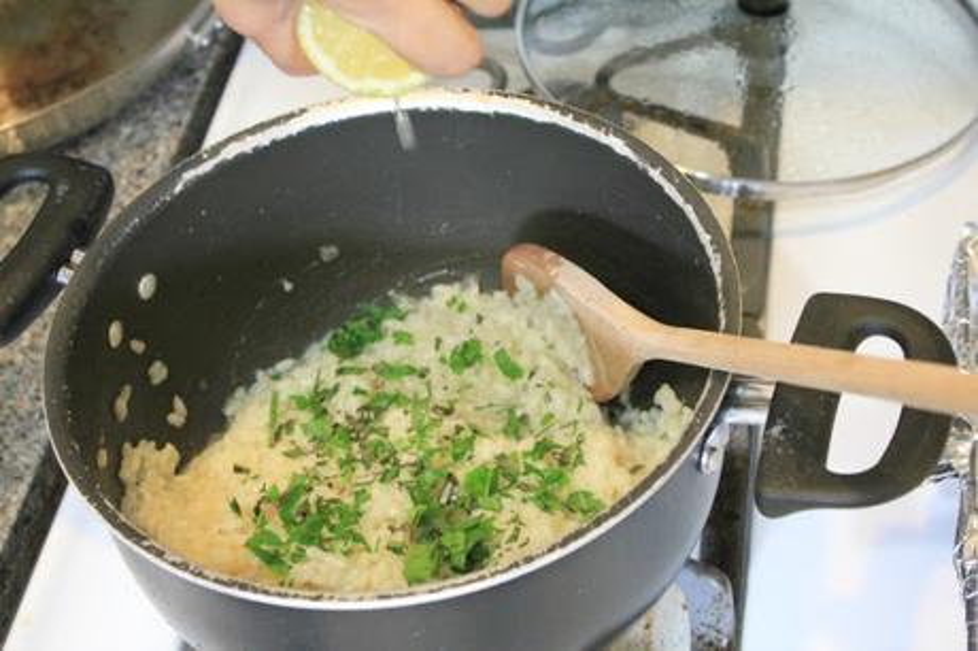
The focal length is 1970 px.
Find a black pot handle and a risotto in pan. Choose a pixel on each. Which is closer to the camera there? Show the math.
Black pot handle: pixel (817, 415), depth ≈ 65.0 cm
Risotto in pan: pixel (405, 449), depth ≈ 77.2 cm
Depths: 65.0 < 77.2
Closer: black pot handle
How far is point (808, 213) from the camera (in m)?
0.841
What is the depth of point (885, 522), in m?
0.738
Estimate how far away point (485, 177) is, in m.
0.795
